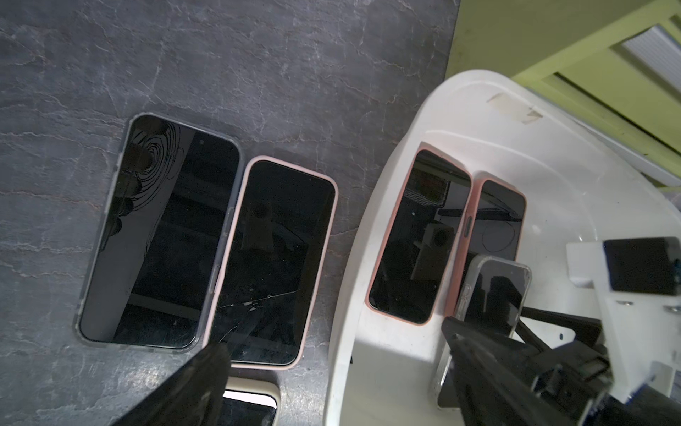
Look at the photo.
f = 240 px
The axial distance from the jaws to the phone @ (268, 281) is 8.3 centimetres.
The sideways correction needed to align the end effector with the phone @ (268, 281) is 5.5 centimetres left.
